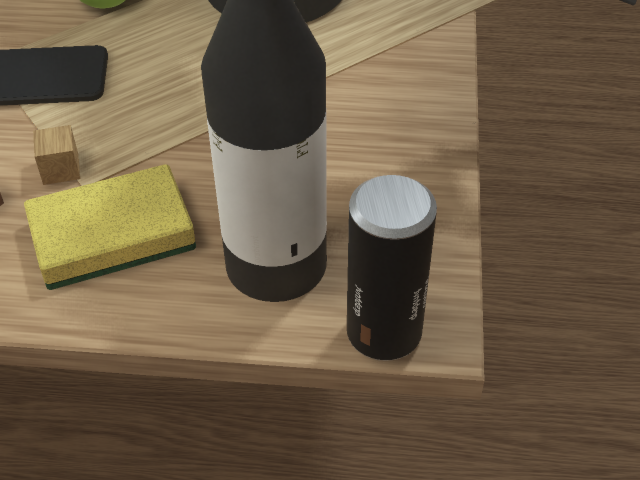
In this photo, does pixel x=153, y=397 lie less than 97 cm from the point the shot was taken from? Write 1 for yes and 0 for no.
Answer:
0
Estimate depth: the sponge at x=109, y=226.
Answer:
72.3 cm
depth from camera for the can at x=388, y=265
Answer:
59.3 cm
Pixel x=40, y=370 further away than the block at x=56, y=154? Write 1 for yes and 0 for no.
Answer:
1
